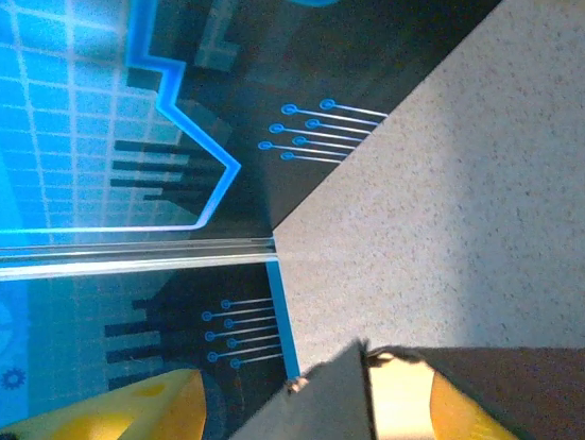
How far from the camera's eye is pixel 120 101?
408mm

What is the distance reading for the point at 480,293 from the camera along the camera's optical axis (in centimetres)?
38.4

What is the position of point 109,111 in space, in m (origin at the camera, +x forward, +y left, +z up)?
(0.416, 0.178, 0.106)

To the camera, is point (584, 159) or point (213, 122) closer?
point (584, 159)

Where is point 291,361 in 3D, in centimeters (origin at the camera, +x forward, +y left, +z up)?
(76.9, 0.2, -26.6)

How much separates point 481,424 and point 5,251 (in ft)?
2.469

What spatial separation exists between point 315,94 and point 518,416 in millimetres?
414

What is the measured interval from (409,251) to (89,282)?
537 millimetres

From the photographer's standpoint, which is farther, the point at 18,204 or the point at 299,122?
the point at 18,204

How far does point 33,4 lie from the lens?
0.996ft

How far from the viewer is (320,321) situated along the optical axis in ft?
2.137

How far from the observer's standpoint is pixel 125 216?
633 millimetres

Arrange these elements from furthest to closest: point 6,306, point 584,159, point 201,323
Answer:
point 201,323 > point 6,306 > point 584,159

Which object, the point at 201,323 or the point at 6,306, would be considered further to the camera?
the point at 201,323

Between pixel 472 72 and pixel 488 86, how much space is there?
0.082ft

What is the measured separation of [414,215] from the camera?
0.463 meters

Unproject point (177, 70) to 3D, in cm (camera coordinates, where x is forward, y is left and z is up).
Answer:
(38.4, 10.3, 13.4)

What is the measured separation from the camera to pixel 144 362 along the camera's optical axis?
692 mm

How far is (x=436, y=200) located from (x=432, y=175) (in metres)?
0.027

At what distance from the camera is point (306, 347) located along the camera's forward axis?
692 mm

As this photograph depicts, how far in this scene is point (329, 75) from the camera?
0.422m

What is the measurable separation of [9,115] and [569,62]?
1.590 ft

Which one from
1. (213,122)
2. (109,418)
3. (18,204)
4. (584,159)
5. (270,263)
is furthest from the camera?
(270,263)
